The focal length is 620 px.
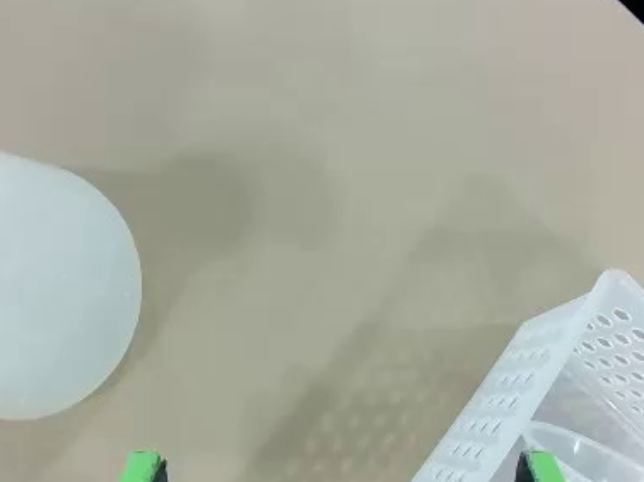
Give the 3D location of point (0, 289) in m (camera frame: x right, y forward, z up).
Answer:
(-0.084, 0.146, -0.011)

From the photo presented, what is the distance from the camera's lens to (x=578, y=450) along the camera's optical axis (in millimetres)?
274

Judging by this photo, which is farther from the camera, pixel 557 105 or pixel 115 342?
pixel 557 105

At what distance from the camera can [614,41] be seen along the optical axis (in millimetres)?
331

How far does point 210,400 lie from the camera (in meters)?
0.252

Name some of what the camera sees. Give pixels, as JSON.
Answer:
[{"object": "clear dish", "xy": [615, 474]}]

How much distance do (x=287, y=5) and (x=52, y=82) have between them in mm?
121

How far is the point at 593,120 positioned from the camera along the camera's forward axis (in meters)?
0.315

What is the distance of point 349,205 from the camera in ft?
0.919

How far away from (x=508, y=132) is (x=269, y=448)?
19.3 centimetres

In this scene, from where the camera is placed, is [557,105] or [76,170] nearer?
[76,170]

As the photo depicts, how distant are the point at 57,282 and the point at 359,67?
0.598 feet

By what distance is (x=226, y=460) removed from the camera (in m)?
0.248

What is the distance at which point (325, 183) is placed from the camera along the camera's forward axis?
28.0 centimetres

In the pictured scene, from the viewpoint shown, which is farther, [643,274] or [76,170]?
[643,274]

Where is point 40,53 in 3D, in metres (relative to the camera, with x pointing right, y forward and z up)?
(-0.136, 0.271, 0.093)

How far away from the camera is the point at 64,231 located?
0.184m

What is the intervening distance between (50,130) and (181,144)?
0.063 m
